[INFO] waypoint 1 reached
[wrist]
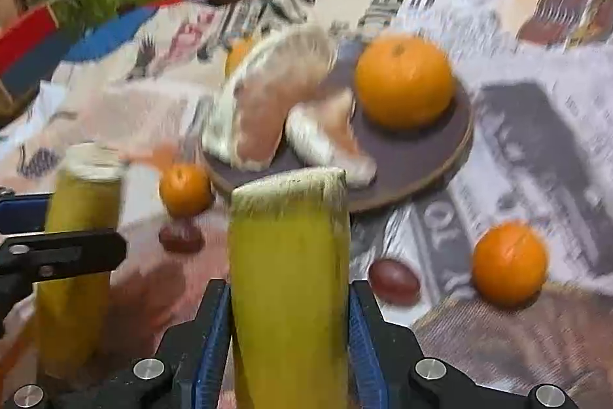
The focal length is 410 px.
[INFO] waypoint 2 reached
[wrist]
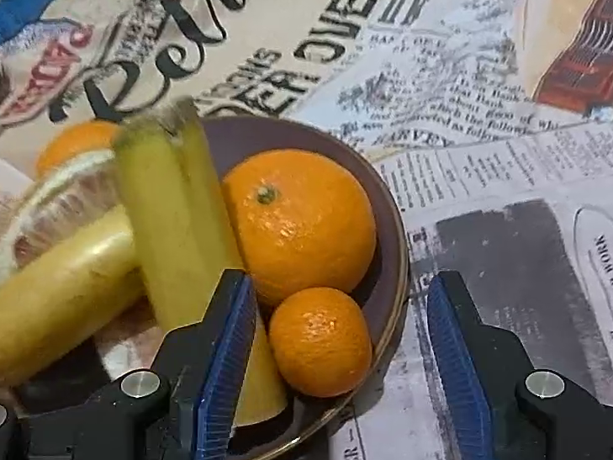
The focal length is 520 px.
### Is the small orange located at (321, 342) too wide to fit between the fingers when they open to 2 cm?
yes

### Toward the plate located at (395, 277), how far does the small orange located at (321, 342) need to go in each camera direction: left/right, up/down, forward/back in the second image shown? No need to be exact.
3 cm to the right / 1 cm up / 5 cm forward

